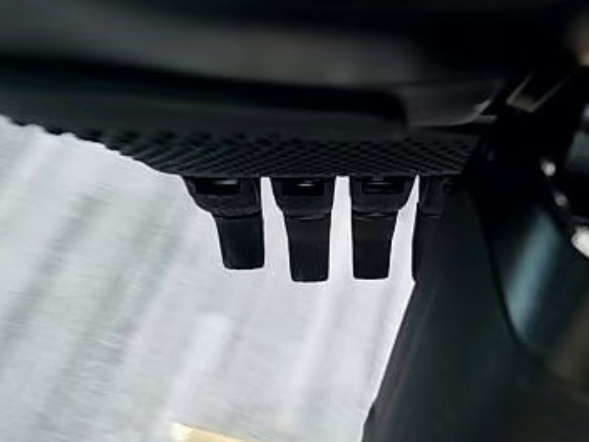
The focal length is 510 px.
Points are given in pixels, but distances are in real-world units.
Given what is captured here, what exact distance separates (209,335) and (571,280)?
69.9 cm

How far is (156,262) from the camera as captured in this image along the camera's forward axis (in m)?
0.749

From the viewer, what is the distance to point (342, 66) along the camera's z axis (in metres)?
0.060

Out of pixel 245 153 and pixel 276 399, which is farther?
pixel 276 399

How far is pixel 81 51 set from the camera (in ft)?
0.204

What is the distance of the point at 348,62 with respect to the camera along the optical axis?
5.9 cm

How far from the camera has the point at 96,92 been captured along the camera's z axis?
0.223 ft

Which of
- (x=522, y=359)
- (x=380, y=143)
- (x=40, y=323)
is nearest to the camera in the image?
(x=522, y=359)

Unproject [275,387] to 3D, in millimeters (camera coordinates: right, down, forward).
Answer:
(-25, 229, 702)

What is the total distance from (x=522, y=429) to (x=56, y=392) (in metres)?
0.700

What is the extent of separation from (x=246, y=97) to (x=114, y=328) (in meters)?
0.696

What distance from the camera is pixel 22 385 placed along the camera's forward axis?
2.146 feet

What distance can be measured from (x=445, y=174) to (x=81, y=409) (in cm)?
66.7

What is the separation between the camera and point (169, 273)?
745 millimetres

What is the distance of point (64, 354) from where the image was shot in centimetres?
68.0

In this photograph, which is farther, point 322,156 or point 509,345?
point 322,156

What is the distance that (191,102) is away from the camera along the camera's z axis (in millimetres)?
69

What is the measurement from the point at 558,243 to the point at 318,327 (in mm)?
711

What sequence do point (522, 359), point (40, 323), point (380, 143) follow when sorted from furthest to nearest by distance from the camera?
point (40, 323) → point (380, 143) → point (522, 359)

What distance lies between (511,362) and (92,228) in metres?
0.762

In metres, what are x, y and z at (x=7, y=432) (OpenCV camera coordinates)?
(-0.326, 0.243, 0.622)

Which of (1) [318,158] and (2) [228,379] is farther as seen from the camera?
(2) [228,379]

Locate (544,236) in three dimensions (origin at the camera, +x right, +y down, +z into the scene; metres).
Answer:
(0.028, 0.002, 0.054)
